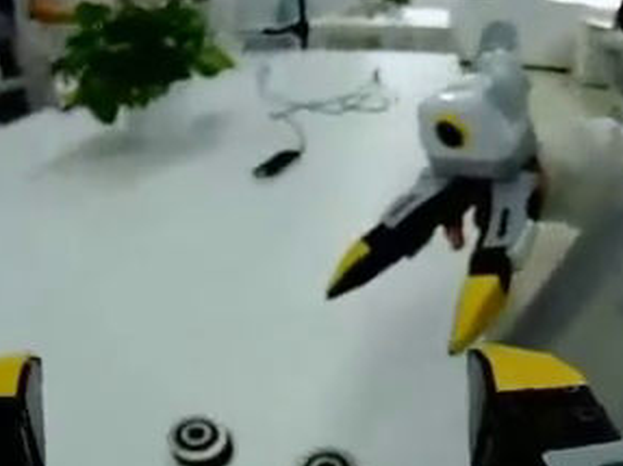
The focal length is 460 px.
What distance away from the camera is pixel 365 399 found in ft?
1.16

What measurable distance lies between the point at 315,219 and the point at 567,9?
5522mm

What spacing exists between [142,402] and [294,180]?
44.6cm

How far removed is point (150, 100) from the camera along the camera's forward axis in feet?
2.61

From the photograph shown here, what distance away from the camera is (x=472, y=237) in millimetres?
557

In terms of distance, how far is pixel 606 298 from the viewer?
11.29 inches

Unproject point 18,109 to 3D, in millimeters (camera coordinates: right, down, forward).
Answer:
(-1859, -728, 2438)

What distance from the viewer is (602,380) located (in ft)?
0.85

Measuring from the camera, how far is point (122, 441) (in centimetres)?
30.6

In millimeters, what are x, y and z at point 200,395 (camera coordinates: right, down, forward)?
(-85, 136, 355)

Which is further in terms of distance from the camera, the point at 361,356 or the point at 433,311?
the point at 433,311

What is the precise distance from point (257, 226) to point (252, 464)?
347mm

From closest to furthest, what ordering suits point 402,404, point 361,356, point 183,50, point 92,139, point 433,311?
point 402,404 → point 361,356 → point 433,311 → point 183,50 → point 92,139

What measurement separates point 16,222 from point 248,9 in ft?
17.48

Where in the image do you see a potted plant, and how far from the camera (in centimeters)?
[135, 59], 74.1 centimeters

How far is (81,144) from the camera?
0.90 m

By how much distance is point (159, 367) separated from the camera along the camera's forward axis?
379mm

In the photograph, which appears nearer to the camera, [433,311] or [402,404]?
[402,404]
